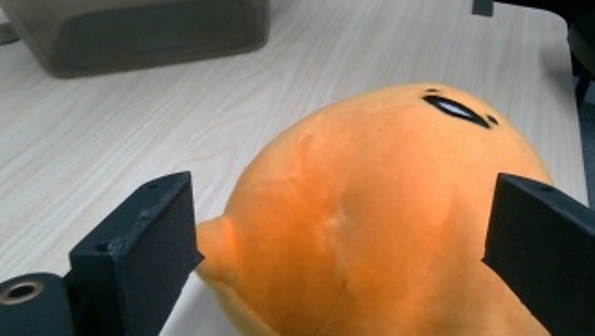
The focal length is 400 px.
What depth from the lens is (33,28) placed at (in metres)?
0.31

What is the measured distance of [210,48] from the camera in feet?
1.15

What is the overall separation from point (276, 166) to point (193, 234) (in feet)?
0.19

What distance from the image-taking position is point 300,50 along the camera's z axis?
1.206ft

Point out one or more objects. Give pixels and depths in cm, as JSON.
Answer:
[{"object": "plush toy", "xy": [377, 243], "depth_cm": 11.7}]

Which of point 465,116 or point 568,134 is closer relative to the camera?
point 465,116

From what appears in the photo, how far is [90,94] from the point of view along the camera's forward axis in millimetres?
324

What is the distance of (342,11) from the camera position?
0.42 m

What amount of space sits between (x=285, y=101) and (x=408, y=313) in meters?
0.23

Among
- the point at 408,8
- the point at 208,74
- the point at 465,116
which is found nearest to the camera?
the point at 465,116

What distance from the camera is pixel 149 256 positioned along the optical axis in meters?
0.07

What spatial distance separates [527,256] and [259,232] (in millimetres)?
80

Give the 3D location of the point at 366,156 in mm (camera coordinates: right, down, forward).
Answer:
(23, -4, 134)

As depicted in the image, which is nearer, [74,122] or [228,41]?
[74,122]

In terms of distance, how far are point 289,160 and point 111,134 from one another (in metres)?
0.20

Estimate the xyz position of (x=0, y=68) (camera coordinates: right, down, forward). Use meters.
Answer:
(-0.259, -0.087, 0.352)

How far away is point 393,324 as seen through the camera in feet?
0.36

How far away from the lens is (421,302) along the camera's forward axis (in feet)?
0.37
